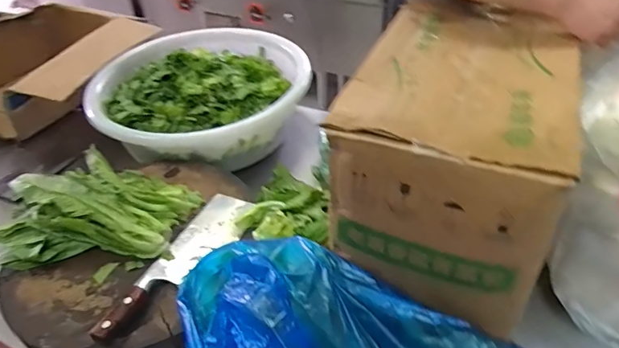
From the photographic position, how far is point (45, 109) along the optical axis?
104.8 centimetres

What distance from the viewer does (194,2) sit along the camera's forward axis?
2302 mm

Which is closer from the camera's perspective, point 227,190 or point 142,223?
point 142,223

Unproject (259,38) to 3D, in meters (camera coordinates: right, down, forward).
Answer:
(-0.123, -0.333, 1.146)

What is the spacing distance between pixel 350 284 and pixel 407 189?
0.18 m

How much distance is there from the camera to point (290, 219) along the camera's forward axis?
2.477 ft

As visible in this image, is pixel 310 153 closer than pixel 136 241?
No

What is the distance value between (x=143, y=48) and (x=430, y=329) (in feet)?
3.14

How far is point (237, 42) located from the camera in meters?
1.16

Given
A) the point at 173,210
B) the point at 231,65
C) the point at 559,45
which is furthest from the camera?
the point at 231,65

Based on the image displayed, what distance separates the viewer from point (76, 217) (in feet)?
2.41

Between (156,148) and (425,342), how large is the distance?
60.0 cm

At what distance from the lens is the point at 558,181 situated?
0.46 meters

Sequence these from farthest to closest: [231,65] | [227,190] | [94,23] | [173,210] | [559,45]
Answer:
1. [94,23]
2. [231,65]
3. [227,190]
4. [173,210]
5. [559,45]

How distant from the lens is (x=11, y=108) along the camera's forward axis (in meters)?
1.05

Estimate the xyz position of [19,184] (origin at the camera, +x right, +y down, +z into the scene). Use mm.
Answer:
(-516, 19, 830)

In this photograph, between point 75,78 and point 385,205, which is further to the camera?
point 75,78

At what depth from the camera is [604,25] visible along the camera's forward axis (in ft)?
2.05

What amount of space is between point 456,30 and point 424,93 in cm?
21.4

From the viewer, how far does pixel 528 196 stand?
472mm

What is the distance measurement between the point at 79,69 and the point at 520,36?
40.71 inches

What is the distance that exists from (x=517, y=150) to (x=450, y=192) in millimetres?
80

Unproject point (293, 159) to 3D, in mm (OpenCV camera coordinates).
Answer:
(-38, -35, 1138)
